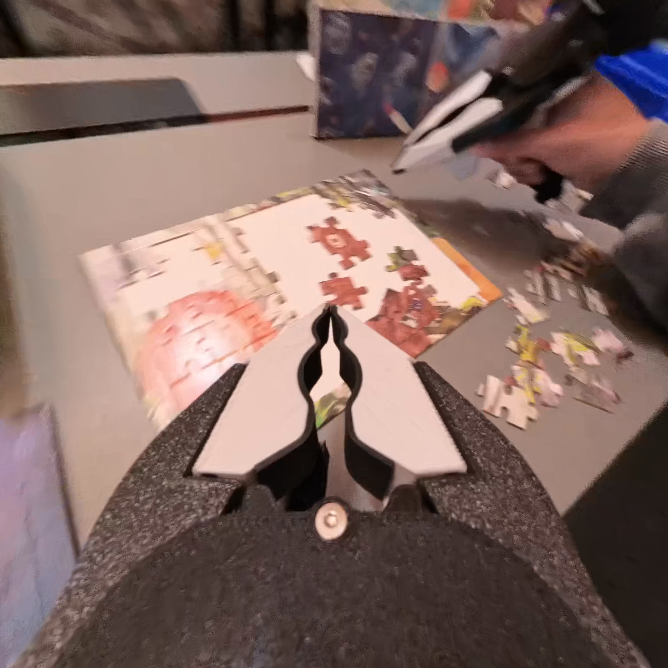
* **the spot at pixel <306, 18> or the spot at pixel <132, 279> farther away:** spot at pixel <306, 18>
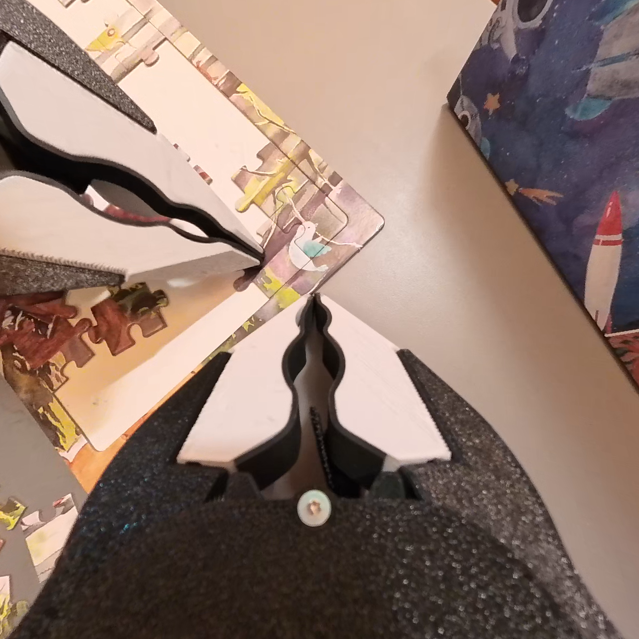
* **the spot at pixel <554, 434> or the spot at pixel <372, 106> farther away:** spot at pixel <372, 106>
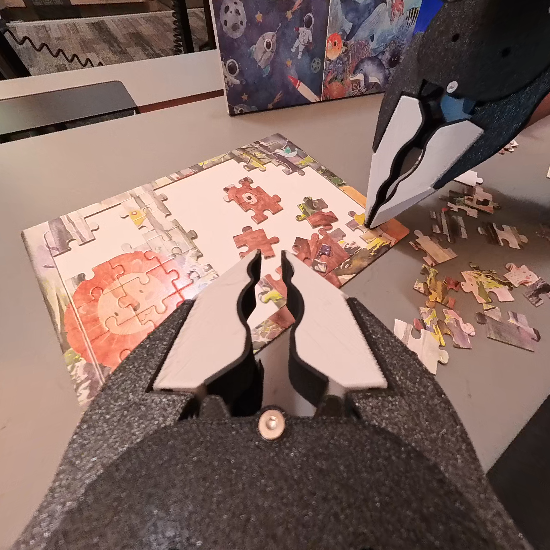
* **the spot at pixel <295, 376> or the spot at pixel <397, 324> farther away:** spot at pixel <397, 324>
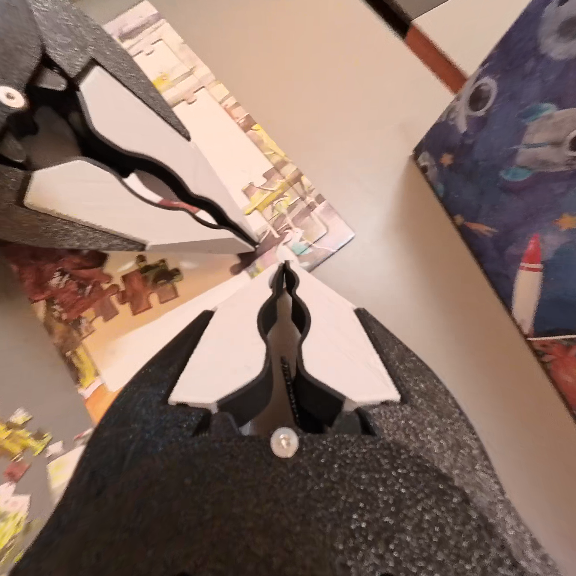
* **the spot at pixel <563, 351> or the spot at pixel <21, 155> farther away:** spot at pixel <563, 351>
